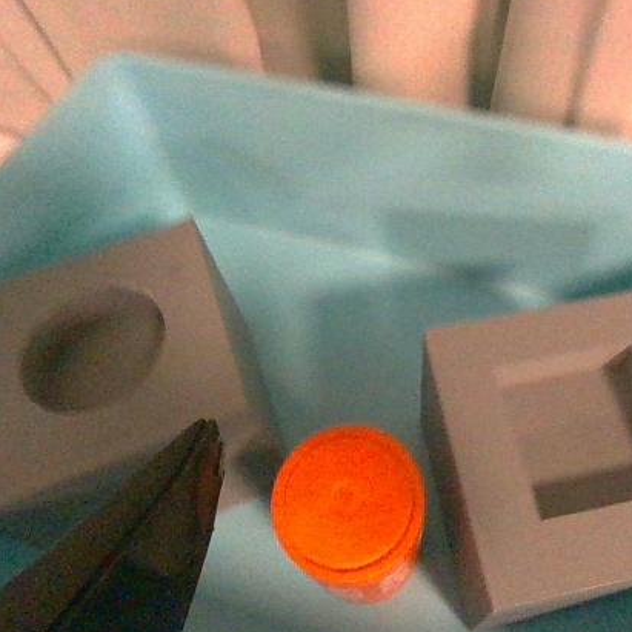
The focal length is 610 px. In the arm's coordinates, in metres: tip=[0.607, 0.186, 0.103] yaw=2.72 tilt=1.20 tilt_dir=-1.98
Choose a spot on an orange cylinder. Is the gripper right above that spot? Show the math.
Orange cylinder: at (348, 509)
Spot straight below the gripper: (426, 623)
Error right in the image ≈ -0.024 m
Error up in the image ≈ 0.016 m
Image right, in the arm's axes = (cos(yaw), sin(yaw)) = (cos(2.72), sin(2.72)) = (-0.912, 0.409)
Image up, in the arm's axes = (-sin(yaw), cos(yaw)) = (-0.409, -0.912)
Move = error right × image right + error up × image up = -0.024 × (-0.912, 0.409) + 0.016 × (-0.409, -0.912) = (0.015, -0.024) m
New position = tip + move = (0.607, 0.186) + (0.015, -0.024) = (0.622, 0.162) m
Length of the move = √(0.015² + (-0.024)²) = 0.028 m
Lined up (within 0.02 m)? 0.028 ≥ 0.02, so no
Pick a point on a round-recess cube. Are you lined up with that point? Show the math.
Round-recess cube: at (91, 365)
Spot straight below the gripper: (426, 623)
Error right in the image ≈ -0.120 m
Error up in the image ≈ 0.069 m
Image right, in the arm's axes = (cos(yaw), sin(yaw)) = (cos(2.72), sin(2.72)) = (-0.912, 0.409)
Image up, in the arm's axes = (-sin(yaw), cos(yaw)) = (-0.409, -0.912)
Move = error right × image right + error up × image up = -0.120 × (-0.912, 0.409) + 0.069 × (-0.409, -0.912) = (0.081, -0.112) m
New position = tip + move = (0.607, 0.186) + (0.081, -0.112) = (0.688, 0.074) m
Length of the move = √(0.081² + (-0.112)²) = 0.138 m
Lined up (within 0.02 m)? 0.138 ≥ 0.02, so no
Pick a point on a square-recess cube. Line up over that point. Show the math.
Square-recess cube: at (580, 440)
Spot straight below the gripper: (426, 623)
Error right in the image ≈ 0.049 m
Error up in the image ≈ 0.040 m
Image right, in the arm's axes = (cos(yaw), sin(yaw)) = (cos(2.72), sin(2.72)) = (-0.912, 0.409)
Image up, in the arm's axes = (-sin(yaw), cos(yaw)) = (-0.409, -0.912)
Move = error right × image right + error up × image up = 0.049 × (-0.912, 0.409) + 0.040 × (-0.409, -0.912) = (-0.061, -0.016) m
New position = tip + move = (0.607, 0.186) + (-0.061, -0.016) = (0.546, 0.170) m
Length of the move = √((-0.061)² + (-0.016)²) = 0.063 m
Already lined up (within 0.02 m)? 0.063 ≥ 0.02, so no
